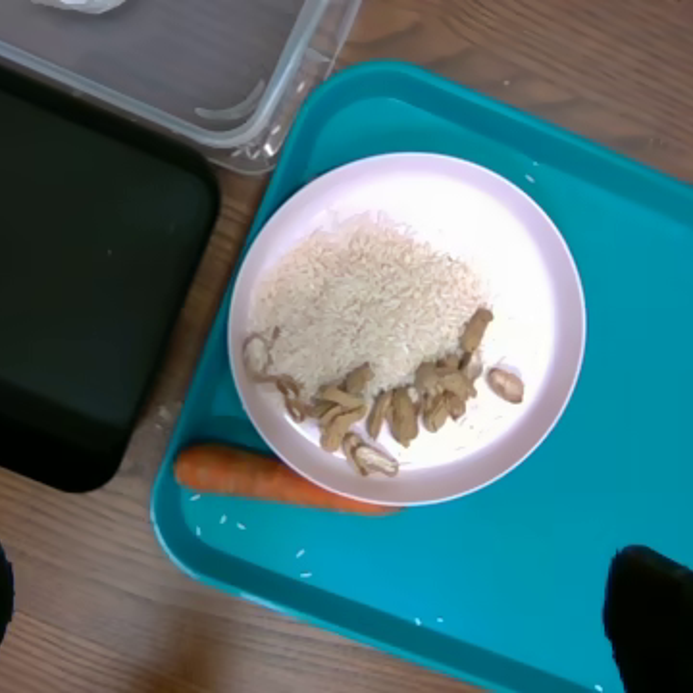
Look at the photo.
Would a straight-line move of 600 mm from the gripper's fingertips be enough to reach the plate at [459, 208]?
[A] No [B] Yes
B
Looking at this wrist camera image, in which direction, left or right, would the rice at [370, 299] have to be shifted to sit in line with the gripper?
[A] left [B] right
A
